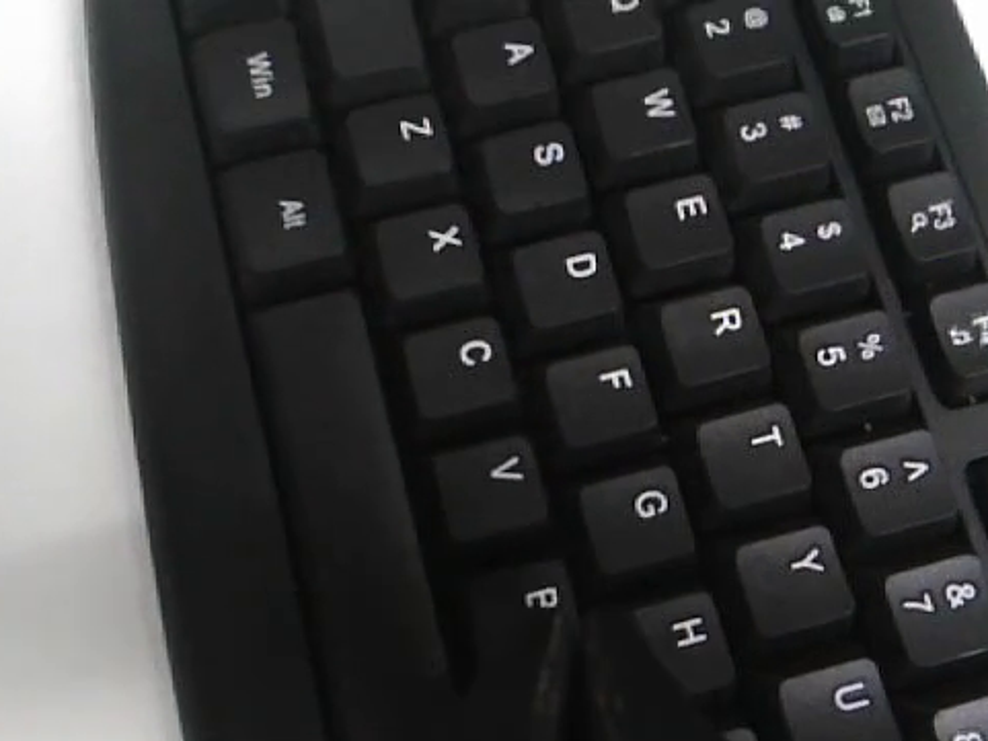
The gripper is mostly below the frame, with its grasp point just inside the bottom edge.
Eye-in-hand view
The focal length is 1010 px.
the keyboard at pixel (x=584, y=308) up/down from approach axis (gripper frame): Up: 1.6 in.
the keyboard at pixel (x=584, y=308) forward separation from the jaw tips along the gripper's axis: 1.9 in.
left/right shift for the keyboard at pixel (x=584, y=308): Right: 0.1 in.
